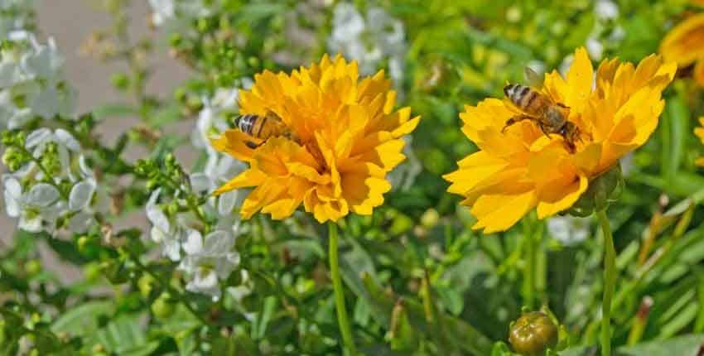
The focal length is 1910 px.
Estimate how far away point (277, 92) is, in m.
0.340
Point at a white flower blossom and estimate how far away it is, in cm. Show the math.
Position in the image: (164, 228)
Edge pixels: (151, 193), (177, 260)
Size in pixels = √((177 - 151)² + (260 - 193)²) = 72 px
Actual size ≈ 1.4 cm
Distance from the camera = focal length × actual size / size in pixels = 1910 × 1.4 / 72 = 37.1 cm
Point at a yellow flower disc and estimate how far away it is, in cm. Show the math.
Position in the image: (547, 159)
Edge pixels: (463, 200), (675, 64)
Size in pixels = √((675 - 463)² + (200 - 64)²) = 252 px
Actual size ≈ 4.2 cm
Distance from the camera = focal length × actual size / size in pixels = 1910 × 4.2 / 252 = 31.8 cm
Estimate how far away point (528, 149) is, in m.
0.319
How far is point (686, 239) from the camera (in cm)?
42.2
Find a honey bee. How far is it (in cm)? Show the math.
Position in the image: (541, 110)
Edge pixels: (508, 84), (576, 141)
Size in pixels = √((576 - 508)² + (141 - 84)²) = 89 px
Actual size ≈ 1.5 cm
Distance from the camera = focal length × actual size / size in pixels = 1910 × 1.5 / 89 = 32.2 cm
